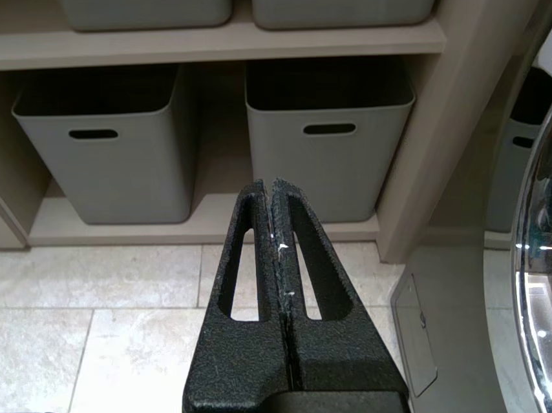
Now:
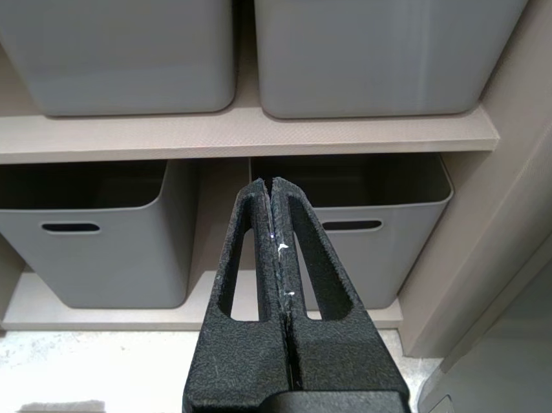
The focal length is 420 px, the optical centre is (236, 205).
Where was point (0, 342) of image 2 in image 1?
[26, 255]
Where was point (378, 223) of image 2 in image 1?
[353, 127]
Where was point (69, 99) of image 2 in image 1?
[95, 13]
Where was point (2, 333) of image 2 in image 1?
[27, 248]
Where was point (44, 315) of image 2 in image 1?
[65, 230]
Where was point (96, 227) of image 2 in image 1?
[115, 133]
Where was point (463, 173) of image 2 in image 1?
[422, 77]
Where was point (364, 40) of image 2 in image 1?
out of view
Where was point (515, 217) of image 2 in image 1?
[460, 108]
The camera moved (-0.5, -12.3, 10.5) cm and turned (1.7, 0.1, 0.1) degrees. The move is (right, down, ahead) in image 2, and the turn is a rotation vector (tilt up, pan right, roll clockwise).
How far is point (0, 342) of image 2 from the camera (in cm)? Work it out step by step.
Same point in image 1: (26, 255)
Lens distortion: small
Corrected for the turn = (26, 255) rotated by (-1.7, -0.1, -0.1) degrees = (24, 268)
Disparity in y = 268 − 342 = -74 px
Pixels from centre = 268 − 205 = 63 px
Depth = (focal length × move down − pixels from centre × move ahead) / disparity = (420 × (-12.3) − 63 × 10.5) / (-74) = (-5166 − 661.5) / (-74) = -5827.5 / (-74) = 78.8 cm
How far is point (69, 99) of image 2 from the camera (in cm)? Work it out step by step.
Same point in image 1: (95, 13)
Lens distortion: small
Corrected for the turn = (95, 13) rotated by (-1.7, -0.1, -0.1) degrees = (96, 28)
Disparity in y = 28 − 99 = -71 px
Pixels from centre = 28 − 205 = -177 px
Depth = (focal length × move down − pixels from centre × move ahead) / disparity = (420 × (-12.3) − (-177) × 10.5) / (-71) = (-5166 − (-1858.5)) / (-71) = -3307.5 / (-71) = 46.6 cm
